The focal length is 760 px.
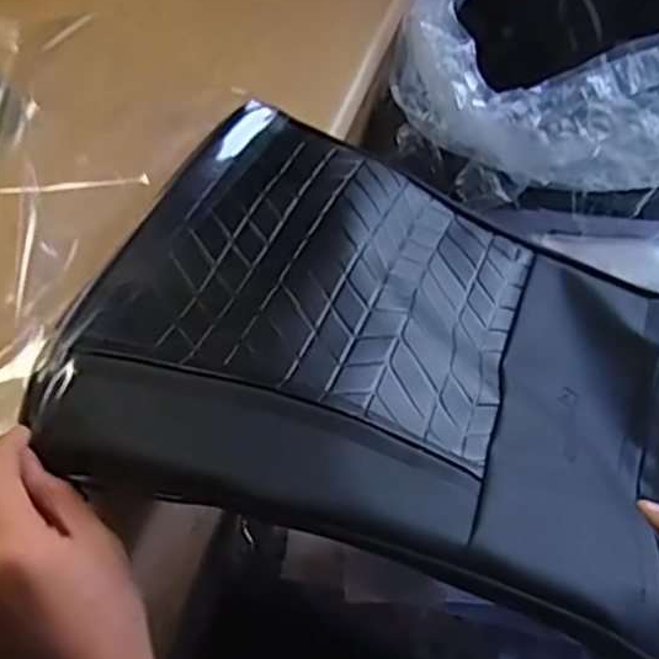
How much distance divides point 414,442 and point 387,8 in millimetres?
383

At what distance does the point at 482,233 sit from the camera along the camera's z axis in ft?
1.647

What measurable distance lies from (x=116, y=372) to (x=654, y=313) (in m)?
0.323

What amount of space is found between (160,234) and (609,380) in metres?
0.267

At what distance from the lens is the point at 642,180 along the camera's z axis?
0.581m

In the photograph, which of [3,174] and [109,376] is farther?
[3,174]

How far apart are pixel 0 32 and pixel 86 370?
0.901 feet

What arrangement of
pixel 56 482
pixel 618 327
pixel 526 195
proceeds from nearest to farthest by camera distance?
pixel 56 482
pixel 618 327
pixel 526 195

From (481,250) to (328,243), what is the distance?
0.113 meters

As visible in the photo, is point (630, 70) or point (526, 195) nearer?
point (630, 70)

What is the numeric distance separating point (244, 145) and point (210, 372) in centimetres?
18.5

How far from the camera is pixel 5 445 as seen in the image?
0.348 metres

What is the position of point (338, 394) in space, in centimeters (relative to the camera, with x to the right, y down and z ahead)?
(0.5, 3.1, 35.3)

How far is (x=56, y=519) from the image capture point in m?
0.331

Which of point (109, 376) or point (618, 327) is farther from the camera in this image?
point (618, 327)

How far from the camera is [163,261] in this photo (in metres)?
0.423

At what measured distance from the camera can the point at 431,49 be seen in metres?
0.572

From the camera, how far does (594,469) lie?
1.270 feet

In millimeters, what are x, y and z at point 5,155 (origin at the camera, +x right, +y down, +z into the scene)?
(-194, -101, 505)

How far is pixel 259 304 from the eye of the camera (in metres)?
0.393

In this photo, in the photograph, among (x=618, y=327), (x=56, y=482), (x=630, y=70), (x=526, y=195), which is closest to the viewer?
(x=56, y=482)

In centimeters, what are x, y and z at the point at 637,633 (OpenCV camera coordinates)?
(13.0, 12.8, 29.7)

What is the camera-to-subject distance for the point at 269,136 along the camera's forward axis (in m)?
0.503
